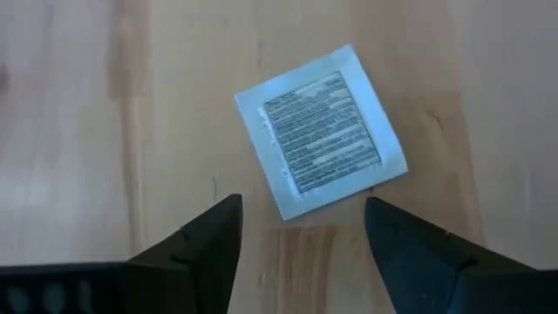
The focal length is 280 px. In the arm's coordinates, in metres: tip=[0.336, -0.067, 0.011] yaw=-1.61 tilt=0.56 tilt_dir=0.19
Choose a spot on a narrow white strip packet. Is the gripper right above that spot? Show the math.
Narrow white strip packet: at (326, 142)
Going straight down, the gripper lands at: (308, 208)
Gap right in the picture ≈ 0.008 m
Gap up in the picture ≈ 0.026 m
Picture right, in the arm's axes = (cos(yaw), sin(yaw)) = (cos(-1.61), sin(-1.61)) = (-0.039, -0.999)
Picture up, in the arm's axes = (-sin(yaw), cos(yaw)) = (0.999, -0.039)
Move = gap right * picture right + gap up * picture up = 0.008 * (-0.039, -0.999) + 0.026 * (0.999, -0.039) = (0.026, -0.009) m
Goal = tip + move = (0.336, -0.067) + (0.026, -0.009) = (0.362, -0.076) m
Length of the move = sqrt(0.026^2 + (-0.009)^2) = 0.028 m
Lined up (within 0.02 m)? 0.028 >= 0.02, so no
